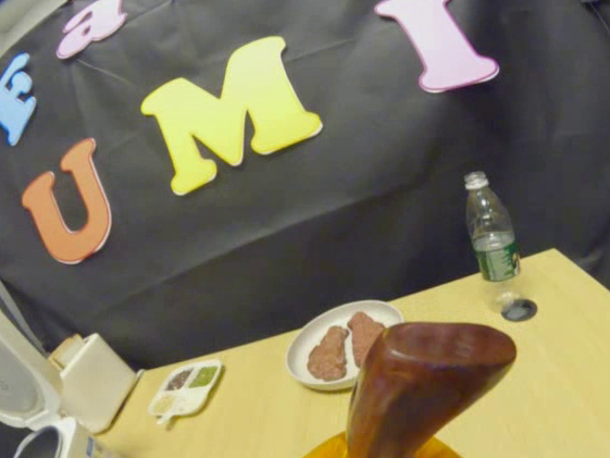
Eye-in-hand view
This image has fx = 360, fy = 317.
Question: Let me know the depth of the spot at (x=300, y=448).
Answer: 35.2 centimetres

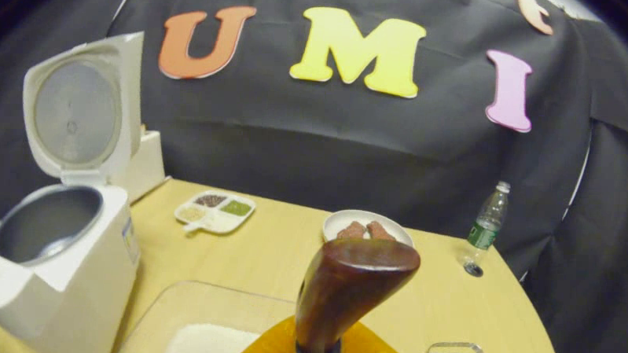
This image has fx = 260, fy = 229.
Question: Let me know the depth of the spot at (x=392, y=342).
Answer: 27.0 centimetres

